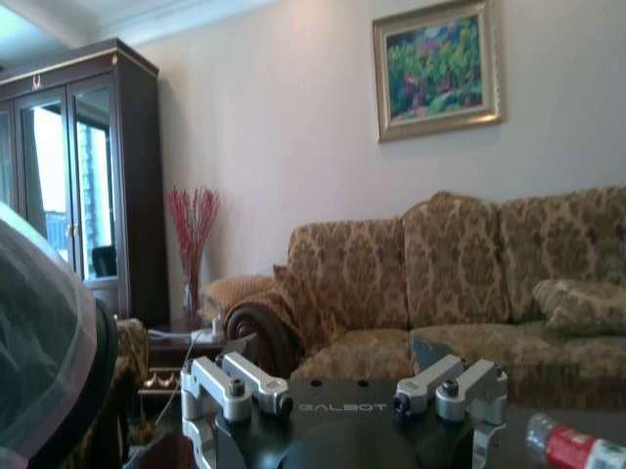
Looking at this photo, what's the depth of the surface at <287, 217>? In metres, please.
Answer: 2.39 m
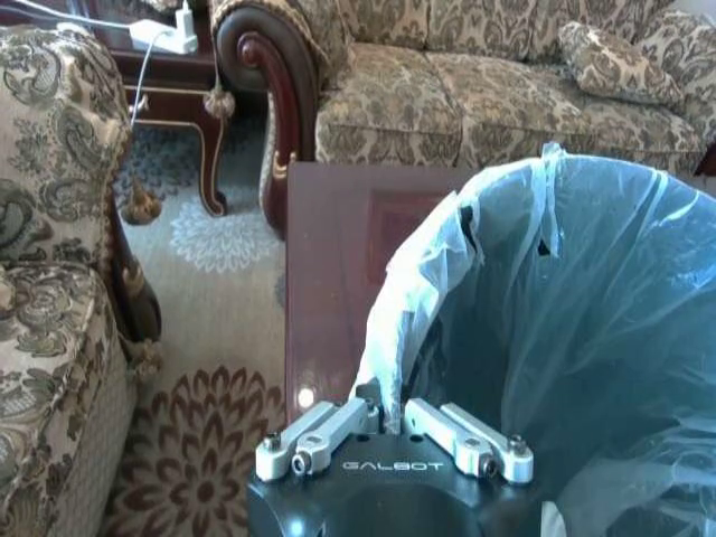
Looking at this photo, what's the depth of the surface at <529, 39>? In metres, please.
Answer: 1.76 m
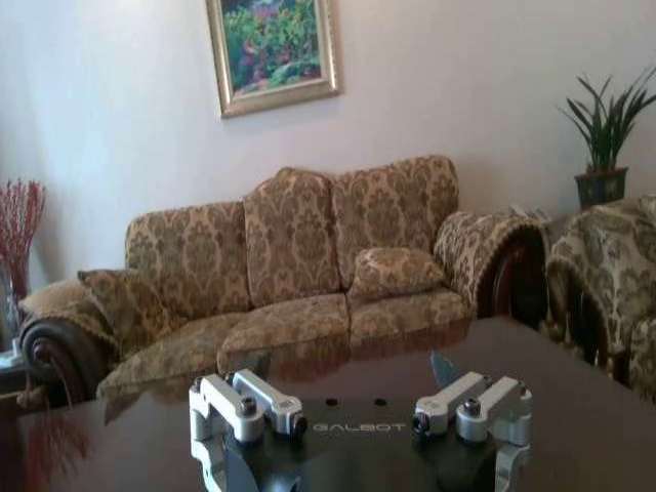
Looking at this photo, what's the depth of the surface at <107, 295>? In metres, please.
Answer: 1.55 m
